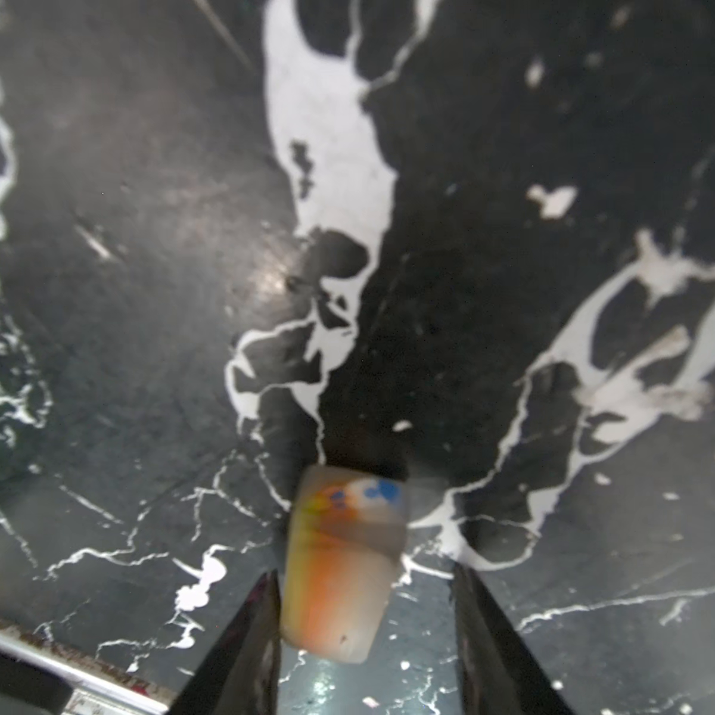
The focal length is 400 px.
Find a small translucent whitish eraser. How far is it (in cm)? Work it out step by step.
Location: (348, 510)
Endpoints: (321, 656), (359, 471)
Span in pixels = sqrt((359 - 321)^2 + (656 - 471)^2) = 189 px
True span ≈ 3.4 cm
Distance = focal length * true span / span in pixels = 400 * 3.4 / 189 = 7.2 cm
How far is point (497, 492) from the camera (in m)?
0.079
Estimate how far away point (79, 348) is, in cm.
7.1
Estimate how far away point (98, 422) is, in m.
0.080
